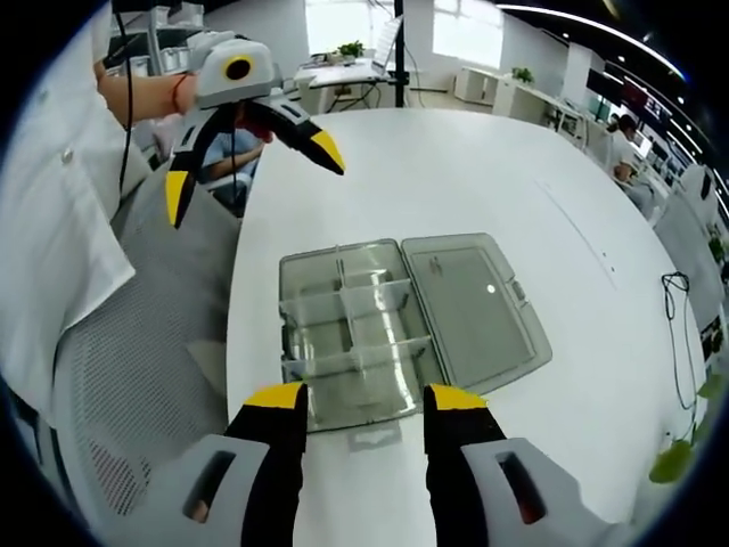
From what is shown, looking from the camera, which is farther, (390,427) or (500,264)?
(500,264)

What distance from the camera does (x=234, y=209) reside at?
0.87 metres

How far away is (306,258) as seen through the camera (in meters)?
0.23

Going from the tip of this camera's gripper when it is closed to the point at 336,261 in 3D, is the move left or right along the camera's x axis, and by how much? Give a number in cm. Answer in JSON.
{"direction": "left", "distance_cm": 3.2}

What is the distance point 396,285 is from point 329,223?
0.16 meters

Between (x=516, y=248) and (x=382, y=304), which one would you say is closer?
(x=382, y=304)

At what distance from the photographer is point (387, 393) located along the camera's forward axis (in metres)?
0.19

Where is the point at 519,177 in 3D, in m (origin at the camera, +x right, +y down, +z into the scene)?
(0.323, -0.213, 0.394)

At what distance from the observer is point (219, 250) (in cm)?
28.6

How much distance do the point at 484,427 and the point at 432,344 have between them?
0.367ft

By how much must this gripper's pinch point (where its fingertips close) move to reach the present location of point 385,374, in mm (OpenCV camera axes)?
(14, 22, 76)

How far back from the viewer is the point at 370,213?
323 mm

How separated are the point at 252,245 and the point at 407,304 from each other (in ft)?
0.71

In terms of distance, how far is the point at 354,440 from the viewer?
13.6 cm

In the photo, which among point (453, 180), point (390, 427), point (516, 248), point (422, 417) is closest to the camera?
point (390, 427)

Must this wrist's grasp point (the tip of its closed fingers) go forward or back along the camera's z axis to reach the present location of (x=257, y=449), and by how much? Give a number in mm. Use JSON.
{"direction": "back", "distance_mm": 71}

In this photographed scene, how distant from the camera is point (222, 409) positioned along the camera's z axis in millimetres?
195

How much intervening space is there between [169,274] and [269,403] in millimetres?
225

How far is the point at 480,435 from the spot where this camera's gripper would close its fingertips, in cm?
7.3

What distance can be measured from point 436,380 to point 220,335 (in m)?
0.24

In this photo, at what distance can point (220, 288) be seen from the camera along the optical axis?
10.69 inches

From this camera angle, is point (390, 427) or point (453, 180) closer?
point (390, 427)

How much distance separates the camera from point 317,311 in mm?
214

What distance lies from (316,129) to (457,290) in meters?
0.21

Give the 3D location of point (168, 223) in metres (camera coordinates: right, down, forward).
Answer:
(-0.236, -0.066, 0.212)

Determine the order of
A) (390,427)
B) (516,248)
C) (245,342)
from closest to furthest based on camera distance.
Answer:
(390,427), (245,342), (516,248)

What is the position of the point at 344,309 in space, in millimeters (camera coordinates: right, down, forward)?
(-19, 28, 221)
